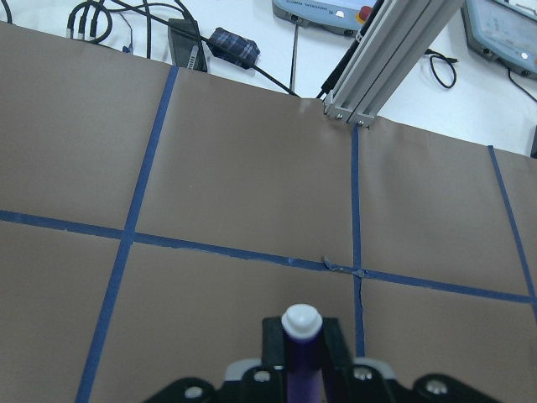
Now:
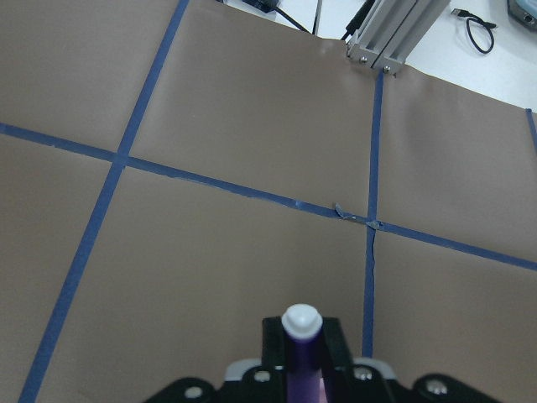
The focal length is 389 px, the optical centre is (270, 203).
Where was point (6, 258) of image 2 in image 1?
[33, 343]
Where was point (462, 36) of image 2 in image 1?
[427, 73]
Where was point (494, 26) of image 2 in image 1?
[455, 60]
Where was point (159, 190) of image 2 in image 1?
[165, 262]
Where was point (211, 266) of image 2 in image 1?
[218, 329]
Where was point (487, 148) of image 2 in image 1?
[455, 188]
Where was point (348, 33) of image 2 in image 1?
[323, 91]
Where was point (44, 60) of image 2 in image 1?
[49, 147]
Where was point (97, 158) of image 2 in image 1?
[107, 237]
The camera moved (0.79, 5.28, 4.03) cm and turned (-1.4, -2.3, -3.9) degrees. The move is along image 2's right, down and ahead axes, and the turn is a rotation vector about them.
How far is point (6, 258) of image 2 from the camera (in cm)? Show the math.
In image 1: (33, 343)
Lens distortion: small
With the camera's turn undone = (33, 343) rotated by (1.4, 2.3, 3.9) degrees = (47, 314)
Parallax in y = 314 - 258 = 56 px
Pixels from centre = 314 - 203 = 111 px
Depth = (focal length × move down - pixels from centre × move ahead) / parallax = (389 × 5.28 - 111 × 4.03) / 56 = (2053.92 - 447.33) / 56 = 1606.59 / 56 = 28.7 cm
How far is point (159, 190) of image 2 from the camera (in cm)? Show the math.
In image 1: (165, 262)
Lens distortion: small
With the camera's turn undone = (165, 262) rotated by (1.4, 2.3, 3.9) degrees = (178, 245)
Parallax in y = 245 - 190 = 55 px
Pixels from centre = 245 - 203 = 42 px
Depth = (focal length × move down - pixels from centre × move ahead) / parallax = (389 × 5.28 - 42 × 4.03) / 55 = (2053.92 - 169.26) / 55 = 1884.66 / 55 = 34.3 cm
